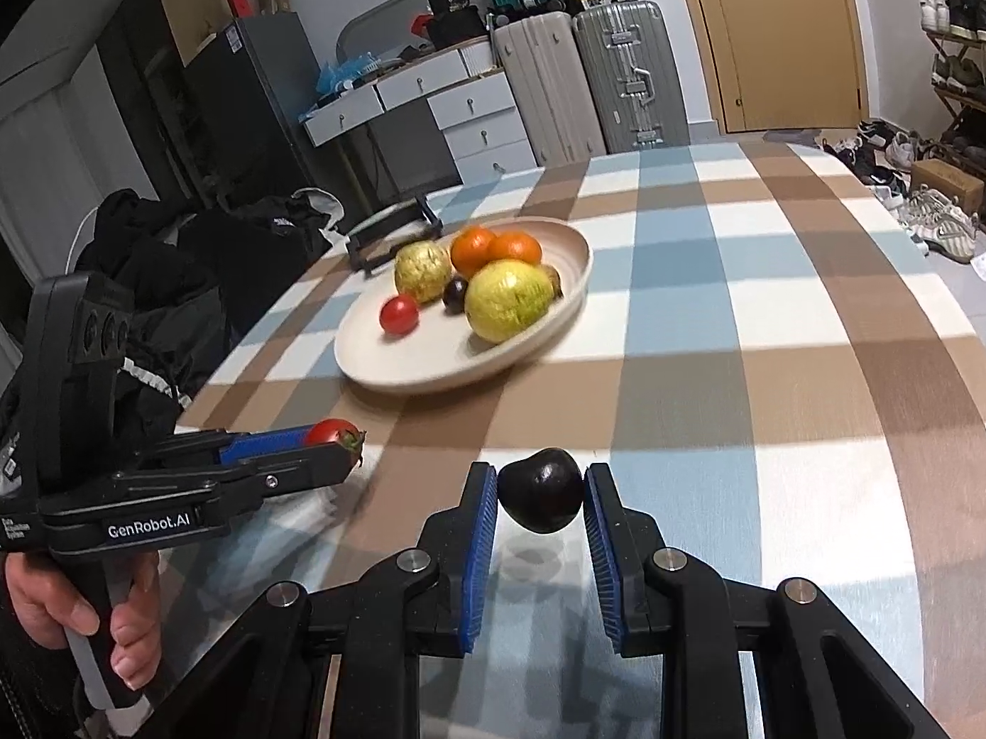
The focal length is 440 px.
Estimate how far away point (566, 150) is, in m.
1.83
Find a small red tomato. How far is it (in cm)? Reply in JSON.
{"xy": [330, 431], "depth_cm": 19.6}
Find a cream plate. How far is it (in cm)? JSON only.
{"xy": [440, 353], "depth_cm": 30.7}
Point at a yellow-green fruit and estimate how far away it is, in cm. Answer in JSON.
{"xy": [511, 293], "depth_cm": 25.9}
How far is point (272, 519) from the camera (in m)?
0.23
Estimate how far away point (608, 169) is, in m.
0.52
